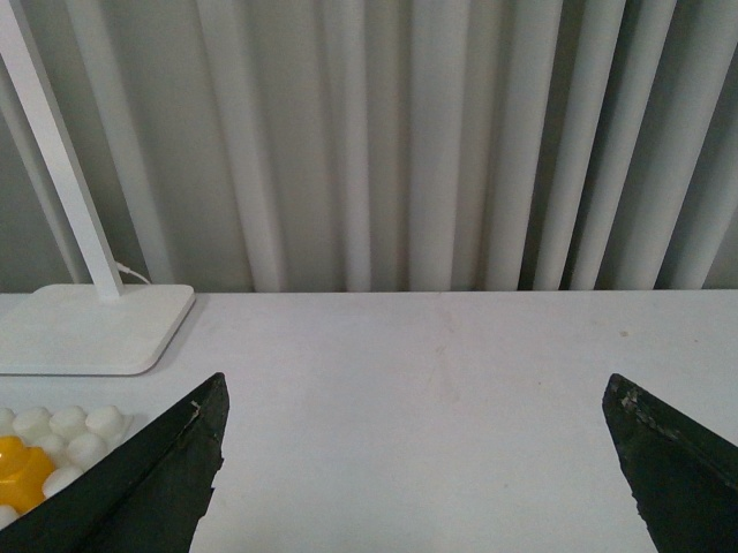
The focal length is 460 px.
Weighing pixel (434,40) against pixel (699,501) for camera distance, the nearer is pixel (699,501).
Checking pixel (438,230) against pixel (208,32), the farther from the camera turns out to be pixel (438,230).
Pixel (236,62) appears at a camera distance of 19.4 inches.
